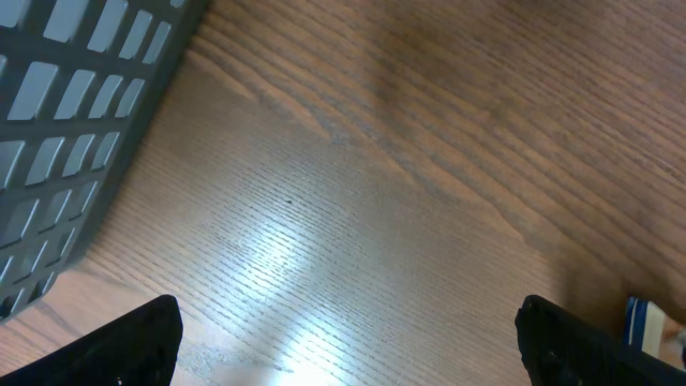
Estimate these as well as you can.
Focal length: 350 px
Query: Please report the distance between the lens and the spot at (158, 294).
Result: about 0.282m
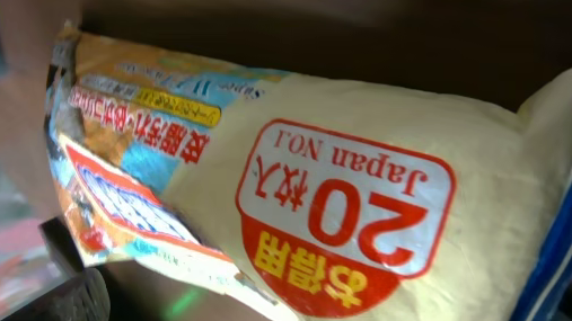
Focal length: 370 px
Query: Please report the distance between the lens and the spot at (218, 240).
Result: about 0.078m
